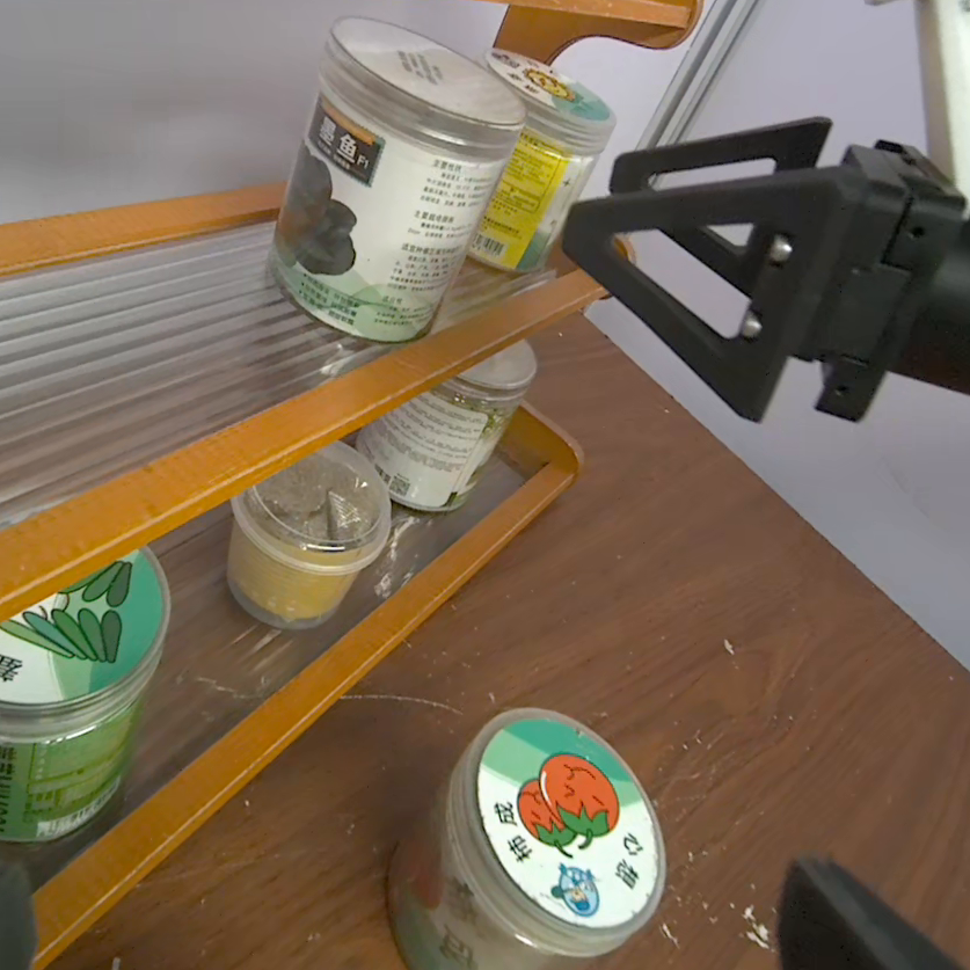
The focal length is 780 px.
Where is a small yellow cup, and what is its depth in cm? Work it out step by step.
Position in the image: (301, 554)
Edges: (230, 587), (388, 493)
Apparent span = √((388 - 230)² + (587 - 493)²) = 184 px
True span ≈ 8.9 cm
Depth = focal length · true span / apparent span = 780 · 8.9 / 184 = 37.7 cm
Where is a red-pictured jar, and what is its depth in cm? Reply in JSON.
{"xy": [544, 859], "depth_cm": 27.6}
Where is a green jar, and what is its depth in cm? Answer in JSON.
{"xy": [24, 737], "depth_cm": 24.6}
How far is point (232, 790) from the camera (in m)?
0.318
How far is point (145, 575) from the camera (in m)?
0.280
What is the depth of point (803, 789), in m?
0.460
